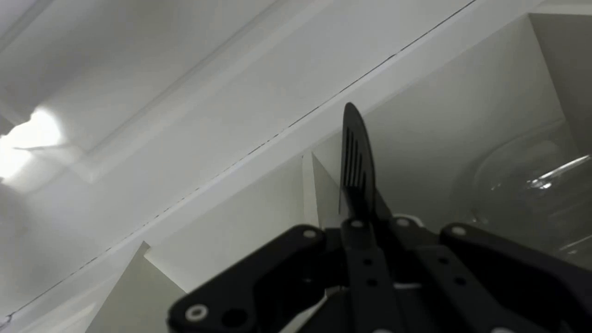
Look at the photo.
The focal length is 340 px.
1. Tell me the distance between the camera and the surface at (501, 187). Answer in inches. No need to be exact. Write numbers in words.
thirteen inches
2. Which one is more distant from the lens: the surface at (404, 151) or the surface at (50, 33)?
the surface at (50, 33)
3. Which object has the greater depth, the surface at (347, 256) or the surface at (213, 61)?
the surface at (213, 61)
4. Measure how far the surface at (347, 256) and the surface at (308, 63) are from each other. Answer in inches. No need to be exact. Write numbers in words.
seventeen inches
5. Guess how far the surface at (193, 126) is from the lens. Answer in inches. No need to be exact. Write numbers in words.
twenty-one inches
